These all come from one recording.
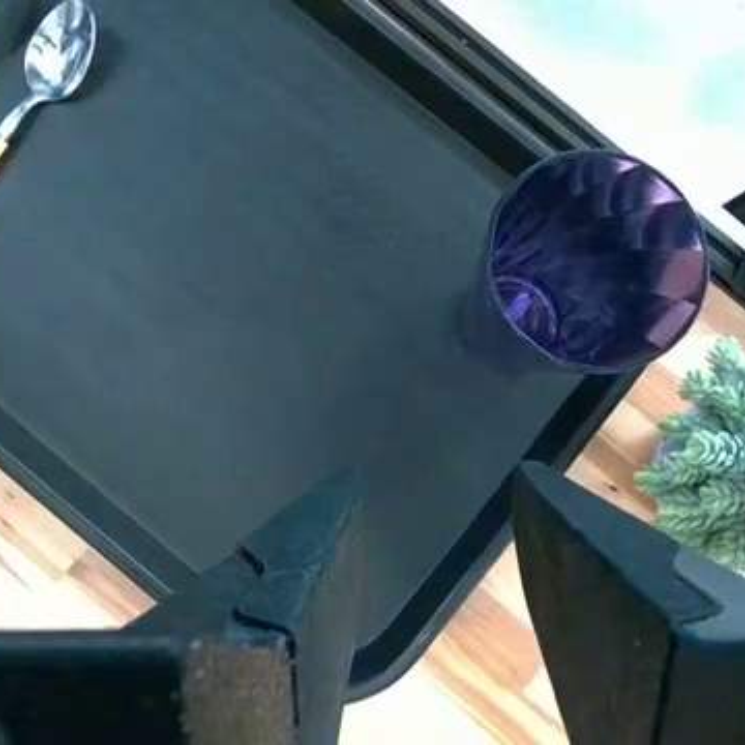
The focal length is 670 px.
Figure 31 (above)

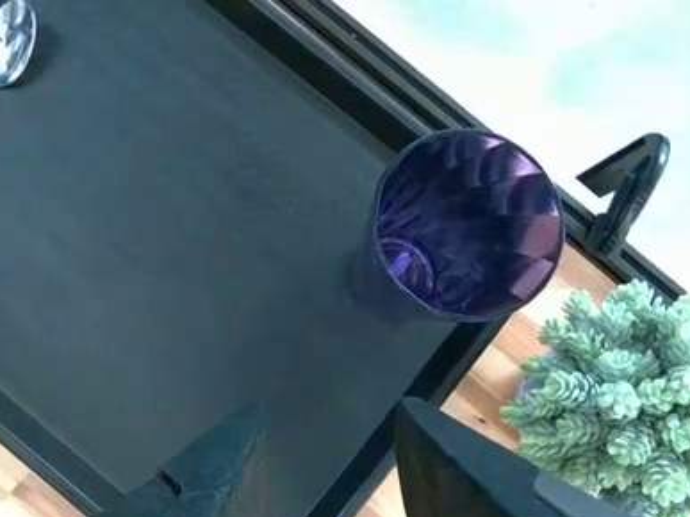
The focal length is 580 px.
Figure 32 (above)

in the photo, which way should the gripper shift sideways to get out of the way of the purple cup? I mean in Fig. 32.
Left

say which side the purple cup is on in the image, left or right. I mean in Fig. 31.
Right

